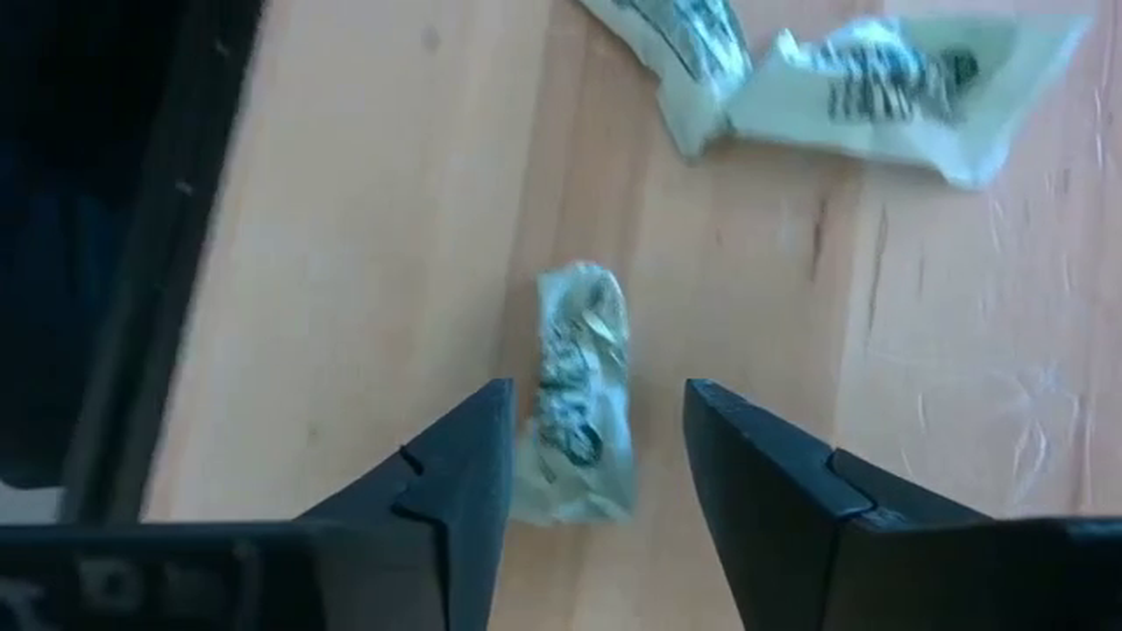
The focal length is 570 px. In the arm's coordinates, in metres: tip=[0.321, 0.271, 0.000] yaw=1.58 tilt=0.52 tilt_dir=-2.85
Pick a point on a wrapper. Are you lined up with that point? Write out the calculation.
Wrapper: at (574, 461)
Spot straight below the gripper: (613, 408)
Gap right in the picture ≈ -0.007 m
Gap up in the picture ≈ -0.010 m
Picture right, in the arm's axes = (cos(yaw), sin(yaw)) = (cos(1.58), sin(1.58)) = (-0.009, 1.000)
Picture up, in the arm's axes = (-sin(yaw), cos(yaw)) = (-1.000, -0.009)
Move = gap right × picture right + gap up × picture up = -0.007 × (-0.009, 1.000) + (-0.010) × (-1.000, -0.009) = (0.010, -0.007) m
New position = tip + move = (0.321, 0.271) + (0.010, -0.007) = (0.331, 0.264) m
Distance to move = √(0.010² + (-0.007)²) = 0.012 m
Lined up (within 0.02 m)? 0.012 < 0.02, so yes
